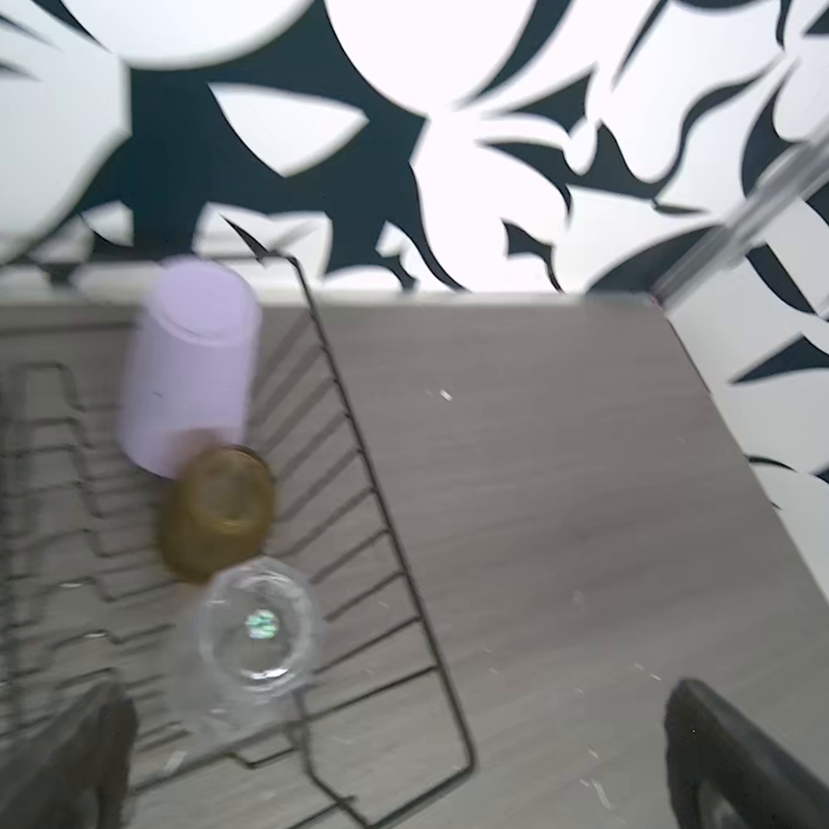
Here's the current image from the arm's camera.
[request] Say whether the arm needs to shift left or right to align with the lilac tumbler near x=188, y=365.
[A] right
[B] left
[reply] [B]
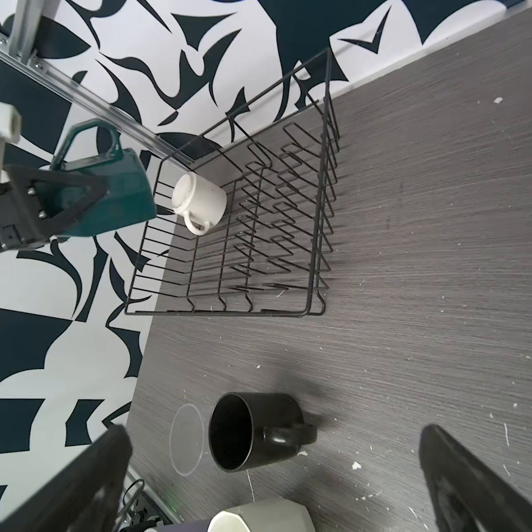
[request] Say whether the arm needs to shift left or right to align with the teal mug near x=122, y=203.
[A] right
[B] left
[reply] [B]
